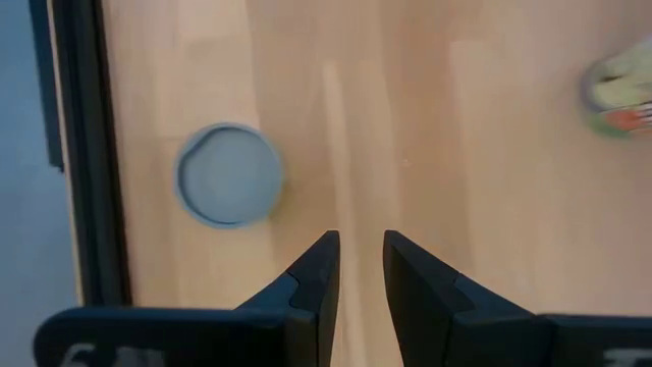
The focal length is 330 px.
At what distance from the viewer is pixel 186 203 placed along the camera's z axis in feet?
0.645

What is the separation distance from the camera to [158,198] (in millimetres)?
228

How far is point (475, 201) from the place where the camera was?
9.26 inches

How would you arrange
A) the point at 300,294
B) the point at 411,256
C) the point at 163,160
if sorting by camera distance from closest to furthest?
the point at 300,294
the point at 411,256
the point at 163,160

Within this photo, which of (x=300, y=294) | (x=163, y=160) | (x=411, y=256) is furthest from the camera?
(x=163, y=160)

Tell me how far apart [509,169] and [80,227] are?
0.296 m

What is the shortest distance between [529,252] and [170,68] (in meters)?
0.287

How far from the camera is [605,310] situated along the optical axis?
0.777ft

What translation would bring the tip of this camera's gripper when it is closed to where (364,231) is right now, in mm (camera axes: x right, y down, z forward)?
(15, 12, 123)

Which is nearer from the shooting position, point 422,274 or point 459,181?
point 422,274

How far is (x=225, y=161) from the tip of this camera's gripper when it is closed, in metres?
0.123

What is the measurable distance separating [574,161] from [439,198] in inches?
4.07

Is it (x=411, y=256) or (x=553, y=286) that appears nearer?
(x=411, y=256)

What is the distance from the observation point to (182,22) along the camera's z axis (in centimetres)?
23.1

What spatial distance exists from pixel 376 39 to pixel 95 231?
0.762ft

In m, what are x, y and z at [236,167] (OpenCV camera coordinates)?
(-0.057, -0.012, 0.203)

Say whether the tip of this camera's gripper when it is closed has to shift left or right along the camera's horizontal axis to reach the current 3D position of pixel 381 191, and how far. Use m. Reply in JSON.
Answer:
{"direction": "right", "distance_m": 0.027}

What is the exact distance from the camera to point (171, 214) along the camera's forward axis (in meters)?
0.228

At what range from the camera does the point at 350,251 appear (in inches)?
9.13

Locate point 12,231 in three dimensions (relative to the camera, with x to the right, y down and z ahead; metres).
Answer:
(-0.970, 0.137, 1.001)

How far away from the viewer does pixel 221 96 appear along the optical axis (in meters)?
0.231

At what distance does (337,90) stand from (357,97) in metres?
0.015

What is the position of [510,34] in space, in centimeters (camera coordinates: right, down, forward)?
(13.3, -11.1, 23.8)

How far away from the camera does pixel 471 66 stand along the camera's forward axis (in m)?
0.237

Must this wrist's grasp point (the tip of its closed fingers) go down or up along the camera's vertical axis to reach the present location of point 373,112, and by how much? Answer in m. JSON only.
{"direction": "up", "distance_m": 0.072}
